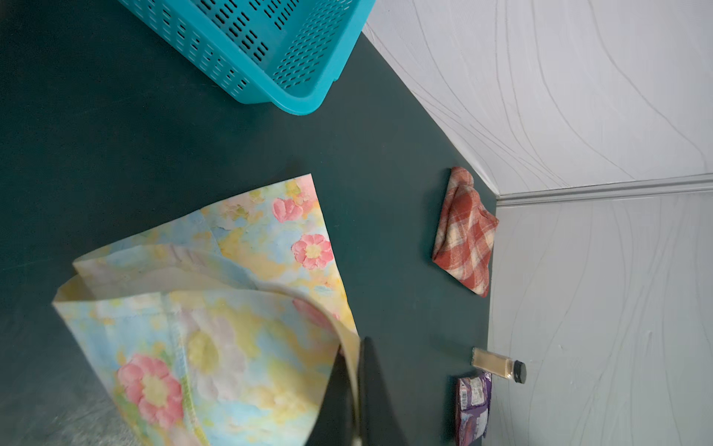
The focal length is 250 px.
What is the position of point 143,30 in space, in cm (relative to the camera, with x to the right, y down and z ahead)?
(-18.9, -15.6, 22.3)

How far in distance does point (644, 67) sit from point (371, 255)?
1.630ft

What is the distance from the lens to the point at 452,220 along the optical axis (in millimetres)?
517

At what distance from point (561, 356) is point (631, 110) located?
514mm

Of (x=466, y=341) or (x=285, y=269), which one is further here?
(x=466, y=341)

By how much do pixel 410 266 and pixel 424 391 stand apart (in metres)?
0.217

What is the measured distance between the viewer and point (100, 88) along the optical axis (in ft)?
0.665

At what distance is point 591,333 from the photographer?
577mm

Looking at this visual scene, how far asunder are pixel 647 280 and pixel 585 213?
0.178m

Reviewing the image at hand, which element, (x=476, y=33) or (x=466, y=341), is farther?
(x=466, y=341)

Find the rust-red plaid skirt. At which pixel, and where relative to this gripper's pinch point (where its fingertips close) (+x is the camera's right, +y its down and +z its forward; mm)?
[464,231], offset (230, -21, 423)

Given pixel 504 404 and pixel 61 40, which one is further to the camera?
pixel 504 404

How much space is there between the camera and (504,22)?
1.181ft

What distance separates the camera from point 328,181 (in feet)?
1.135

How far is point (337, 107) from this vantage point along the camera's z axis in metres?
0.365

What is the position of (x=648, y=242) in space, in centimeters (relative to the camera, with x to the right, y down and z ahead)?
(67.7, 5.6, 57.1)

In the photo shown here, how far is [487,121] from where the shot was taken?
0.541 metres

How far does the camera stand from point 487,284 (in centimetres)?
61.8

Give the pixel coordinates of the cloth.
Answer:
[231,328]
